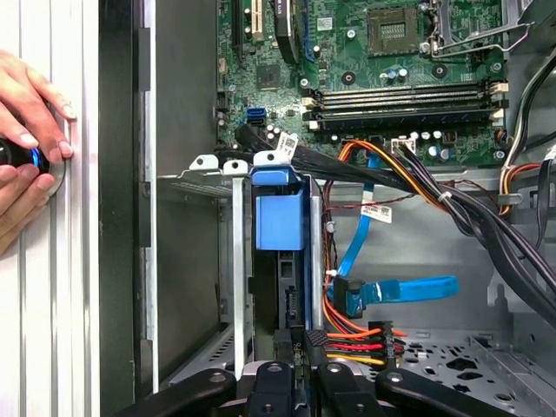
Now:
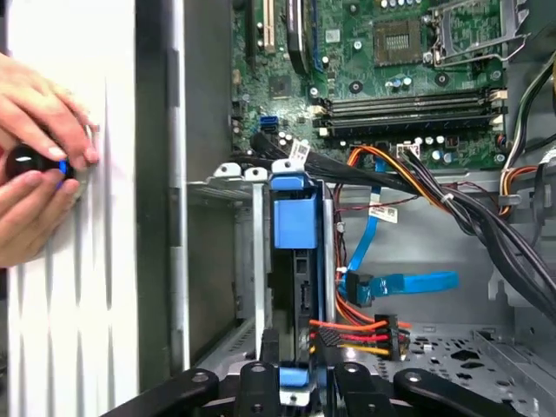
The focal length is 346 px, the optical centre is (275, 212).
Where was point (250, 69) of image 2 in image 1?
[237, 57]
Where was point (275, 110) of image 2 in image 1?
[263, 102]
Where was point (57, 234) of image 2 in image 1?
[30, 231]
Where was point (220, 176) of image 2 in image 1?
[195, 169]
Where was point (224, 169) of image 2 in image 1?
[200, 162]
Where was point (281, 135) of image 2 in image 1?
[268, 128]
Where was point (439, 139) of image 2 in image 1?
[436, 134]
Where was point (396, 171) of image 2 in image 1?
[391, 167]
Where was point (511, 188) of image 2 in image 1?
[511, 186]
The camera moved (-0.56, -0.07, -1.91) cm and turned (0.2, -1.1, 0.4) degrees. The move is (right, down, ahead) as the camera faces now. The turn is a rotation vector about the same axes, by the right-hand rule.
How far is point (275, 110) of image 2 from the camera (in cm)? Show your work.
In image 1: (263, 102)
Lens distortion: small
Without the rotation = (263, 102) rotated by (-0.2, 1.1, -0.4) degrees = (269, 103)
Shift in y = 103 - 110 = -7 px, too small to triangulate
Depth by eye: about 33.2 cm
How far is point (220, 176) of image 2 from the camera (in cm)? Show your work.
In image 1: (195, 169)
Lens distortion: small
Without the rotation = (195, 169) rotated by (-0.2, 1.1, -0.4) degrees = (202, 171)
Shift in x = 202 - 220 = -18 px
Pixels from centre = 202 - 275 = -73 px
Depth = (focal length * move right - pixels from centre * move ahead) / shift = (346 * (-0.56) - (-73) * (-1.91)) / (-18) = (-193.76 - 139.43) / (-18) = -333.19 / (-18) = 18.5 cm
